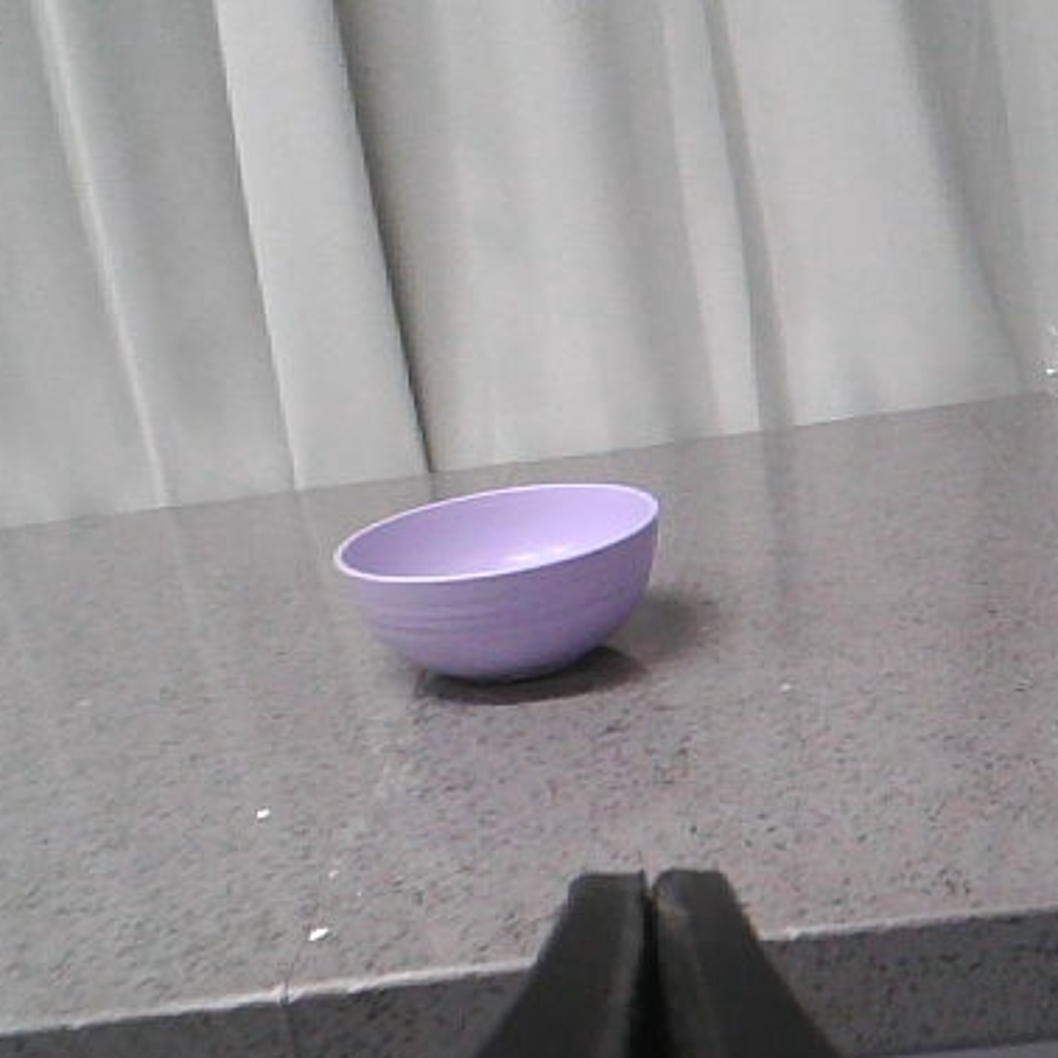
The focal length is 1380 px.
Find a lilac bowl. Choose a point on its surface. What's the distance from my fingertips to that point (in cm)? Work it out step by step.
Where the fingertips would meet: pixel (650, 973), depth ≈ 12.0 cm
Lilac bowl: pixel (499, 586), depth ≈ 50.9 cm
Ahead = object depth − fingertip depth = 50.9 − 12.0 = 38.9 cm
Right of the fingertips ≈ -5.5 cm
Down from the fingertips ≈ -4.6 cm
Total distance = √(ahead² + right² + down²) = √(38.9² + (-5.5)² + (-4.6)²) = 39.6 cm
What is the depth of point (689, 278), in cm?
95.4
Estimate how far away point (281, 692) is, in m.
0.589
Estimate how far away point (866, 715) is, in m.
0.486
